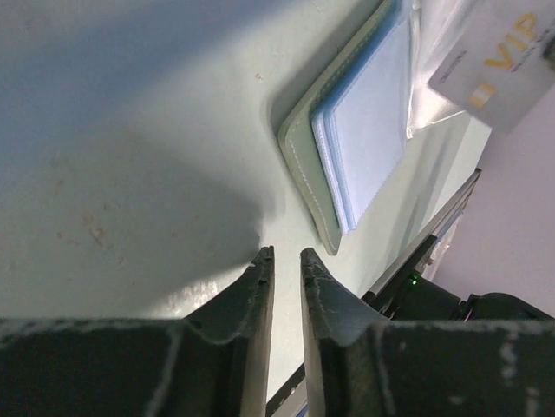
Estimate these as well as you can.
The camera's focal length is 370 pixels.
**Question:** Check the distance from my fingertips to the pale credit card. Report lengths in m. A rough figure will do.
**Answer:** 0.14 m

